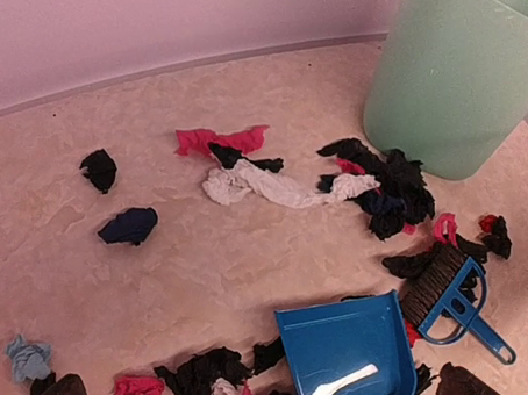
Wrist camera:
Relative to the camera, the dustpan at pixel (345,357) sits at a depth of 348mm.
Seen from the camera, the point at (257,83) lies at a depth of 576mm.
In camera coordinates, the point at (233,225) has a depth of 431mm.
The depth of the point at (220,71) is 578mm.
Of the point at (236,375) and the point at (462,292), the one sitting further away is the point at (462,292).
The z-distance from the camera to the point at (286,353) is 330mm.
